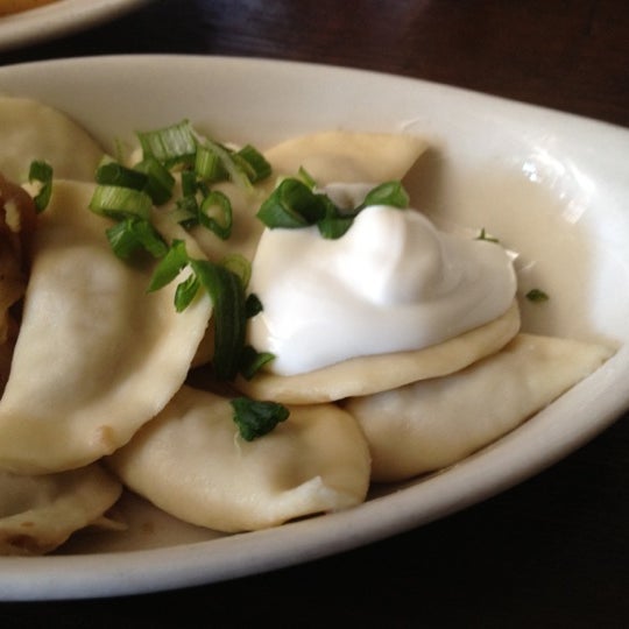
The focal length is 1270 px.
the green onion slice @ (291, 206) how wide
Approximately 1.4 cm.
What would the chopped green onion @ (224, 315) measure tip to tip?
Approximately 3.1 cm.
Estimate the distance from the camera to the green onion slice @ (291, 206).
Approximately 35.2 cm.
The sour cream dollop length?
Approximately 7.1 cm.
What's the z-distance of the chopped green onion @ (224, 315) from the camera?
Approximately 34.3 cm.
